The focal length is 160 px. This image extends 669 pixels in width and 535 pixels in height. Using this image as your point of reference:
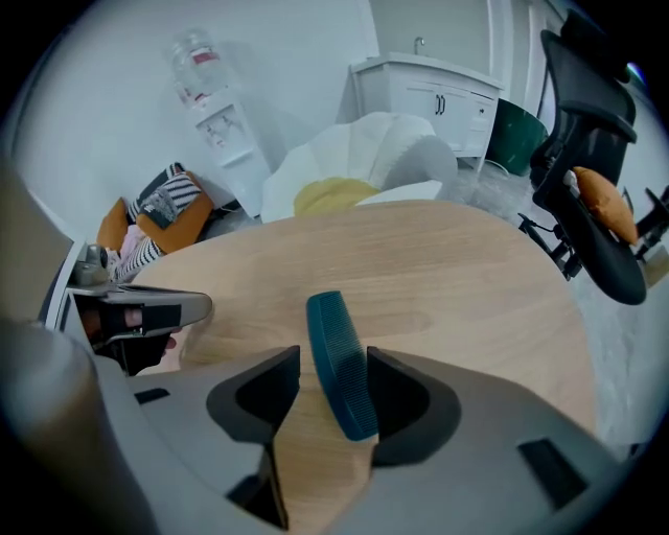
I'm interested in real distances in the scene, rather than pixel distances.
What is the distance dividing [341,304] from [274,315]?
63mm

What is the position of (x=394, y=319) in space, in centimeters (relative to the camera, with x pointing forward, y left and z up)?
(11.8, -4.9, -3.7)

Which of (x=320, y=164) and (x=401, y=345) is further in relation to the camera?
(x=320, y=164)

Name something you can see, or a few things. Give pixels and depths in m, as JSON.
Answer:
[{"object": "teal comb", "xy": [337, 340], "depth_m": 0.118}]

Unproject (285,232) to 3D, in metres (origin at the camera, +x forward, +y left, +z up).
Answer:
(0.198, 0.061, 0.051)

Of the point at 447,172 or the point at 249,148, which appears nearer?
the point at 447,172

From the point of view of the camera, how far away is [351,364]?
10.6 centimetres

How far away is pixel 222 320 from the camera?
0.484 ft

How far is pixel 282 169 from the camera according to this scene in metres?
0.759

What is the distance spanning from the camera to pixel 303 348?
0.392 ft

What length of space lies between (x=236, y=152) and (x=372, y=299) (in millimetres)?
1090

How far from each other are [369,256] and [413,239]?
0.052 metres

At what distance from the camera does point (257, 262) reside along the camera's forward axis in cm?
18.0

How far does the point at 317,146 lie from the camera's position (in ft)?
2.409

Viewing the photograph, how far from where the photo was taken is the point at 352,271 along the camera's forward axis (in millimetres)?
149

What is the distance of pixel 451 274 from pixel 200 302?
0.243 m

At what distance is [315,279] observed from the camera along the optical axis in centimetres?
15.2

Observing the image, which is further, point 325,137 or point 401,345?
point 325,137
